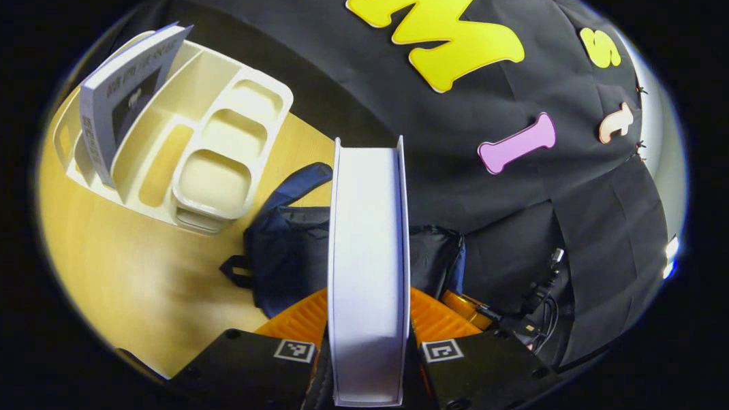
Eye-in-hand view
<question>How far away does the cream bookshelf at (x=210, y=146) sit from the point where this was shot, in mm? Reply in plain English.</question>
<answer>It's about 187 mm away.</answer>
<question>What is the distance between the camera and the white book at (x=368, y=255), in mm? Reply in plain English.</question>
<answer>Close to 106 mm.</answer>
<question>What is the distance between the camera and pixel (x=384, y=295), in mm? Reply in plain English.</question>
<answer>Pixel (x=384, y=295) sits about 97 mm away.</answer>
